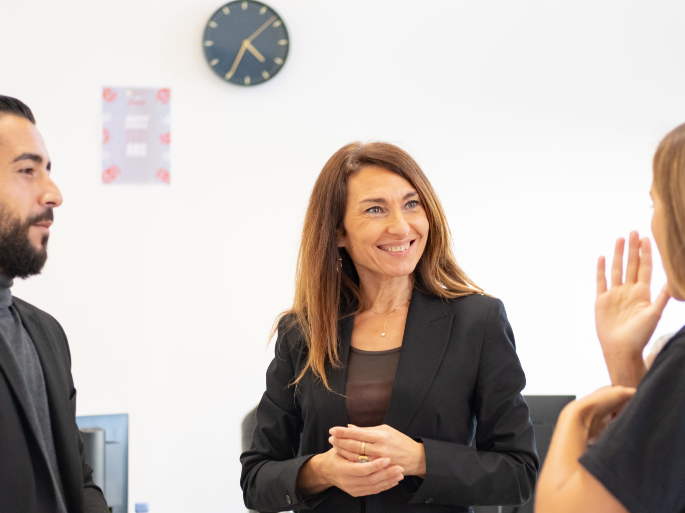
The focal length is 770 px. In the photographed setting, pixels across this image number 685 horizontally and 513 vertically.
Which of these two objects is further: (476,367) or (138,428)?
(138,428)

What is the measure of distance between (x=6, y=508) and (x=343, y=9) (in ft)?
10.8

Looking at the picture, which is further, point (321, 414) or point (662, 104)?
point (662, 104)

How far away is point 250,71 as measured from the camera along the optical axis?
158 inches

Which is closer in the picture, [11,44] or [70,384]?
[70,384]

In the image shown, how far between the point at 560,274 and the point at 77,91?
2.72 metres

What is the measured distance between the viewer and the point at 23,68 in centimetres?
389

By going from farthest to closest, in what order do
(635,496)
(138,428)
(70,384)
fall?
(138,428), (70,384), (635,496)

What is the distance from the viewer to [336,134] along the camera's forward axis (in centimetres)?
409

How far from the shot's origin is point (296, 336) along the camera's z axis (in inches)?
74.9

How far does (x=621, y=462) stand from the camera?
1015 mm

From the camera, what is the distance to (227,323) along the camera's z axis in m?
3.98

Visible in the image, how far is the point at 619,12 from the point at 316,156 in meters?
1.87

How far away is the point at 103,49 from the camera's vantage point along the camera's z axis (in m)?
3.94

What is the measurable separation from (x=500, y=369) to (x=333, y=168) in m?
0.64

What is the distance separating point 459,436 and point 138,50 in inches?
117

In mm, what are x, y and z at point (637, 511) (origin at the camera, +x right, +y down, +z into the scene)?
(383, 332, 998)

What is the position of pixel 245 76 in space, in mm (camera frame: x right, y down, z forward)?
(-503, -930, 4000)

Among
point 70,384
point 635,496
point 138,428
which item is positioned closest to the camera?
point 635,496

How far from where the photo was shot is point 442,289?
1.89 meters

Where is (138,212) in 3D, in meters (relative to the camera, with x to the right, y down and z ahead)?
(-1.04, -0.22, 3.95)

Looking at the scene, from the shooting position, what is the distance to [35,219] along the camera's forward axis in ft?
4.97

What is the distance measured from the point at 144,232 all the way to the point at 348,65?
1.38 meters
